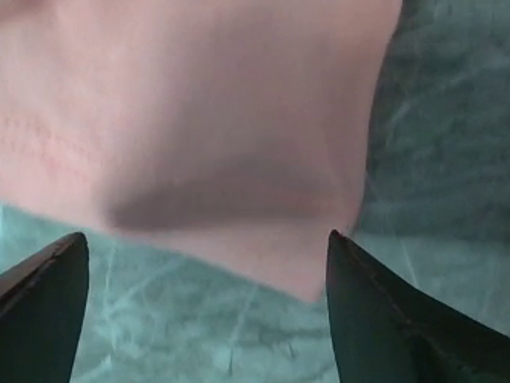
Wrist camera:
For the fingers to line up with the cloth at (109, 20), the hand should shift 2.2 cm to the left.
To be level with the cloth, the gripper must still advance 3.6 cm.
